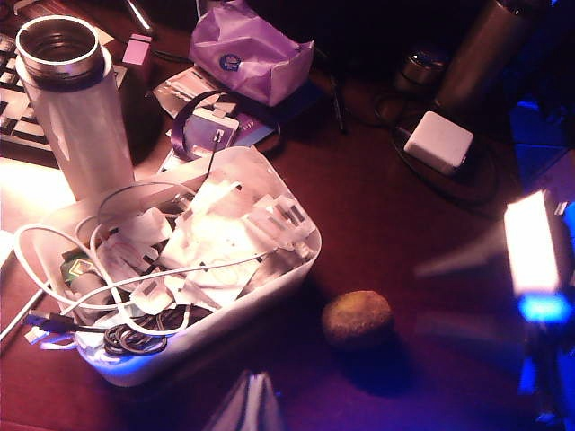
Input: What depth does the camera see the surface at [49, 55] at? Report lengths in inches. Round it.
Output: 12 inches
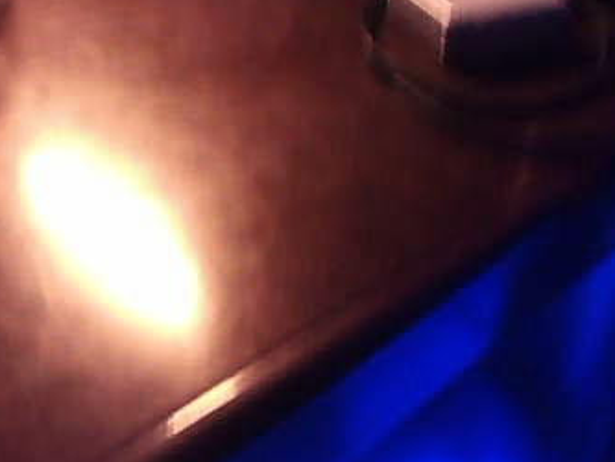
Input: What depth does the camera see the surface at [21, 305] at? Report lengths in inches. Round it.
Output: 12 inches
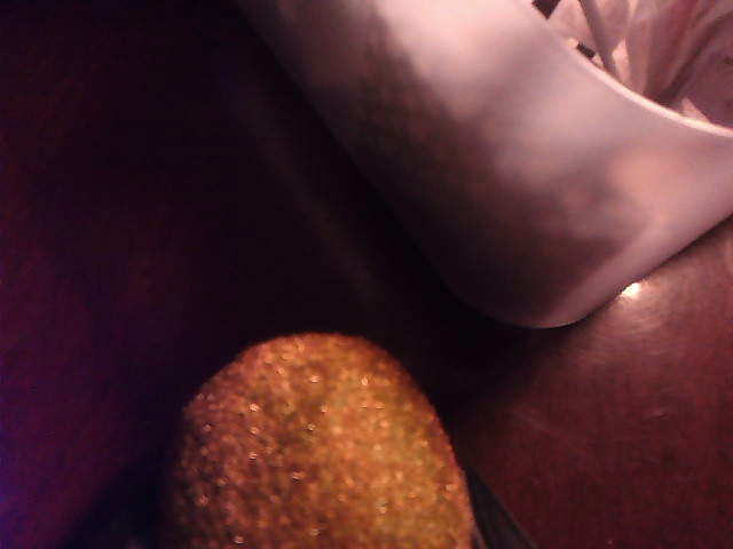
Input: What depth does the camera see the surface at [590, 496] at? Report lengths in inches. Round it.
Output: 5 inches
